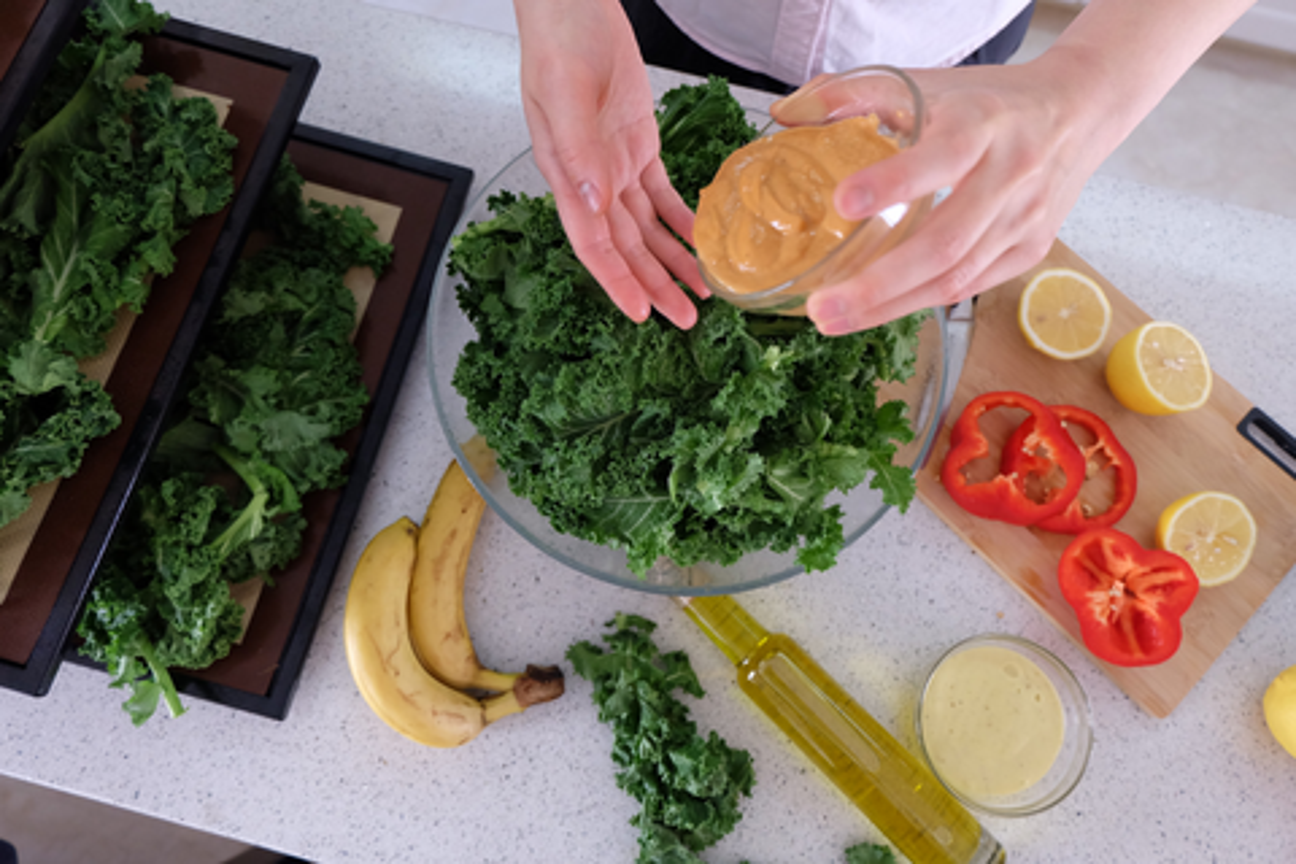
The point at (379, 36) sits 72 centimeters from the camera.
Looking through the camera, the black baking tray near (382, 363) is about 66 centimeters away.
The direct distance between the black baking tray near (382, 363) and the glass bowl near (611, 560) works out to 20 centimeters.
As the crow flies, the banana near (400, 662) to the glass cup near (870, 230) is 38 centimeters.
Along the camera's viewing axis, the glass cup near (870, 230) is 40 centimeters out.
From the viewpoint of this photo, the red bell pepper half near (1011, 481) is 65 centimeters away.
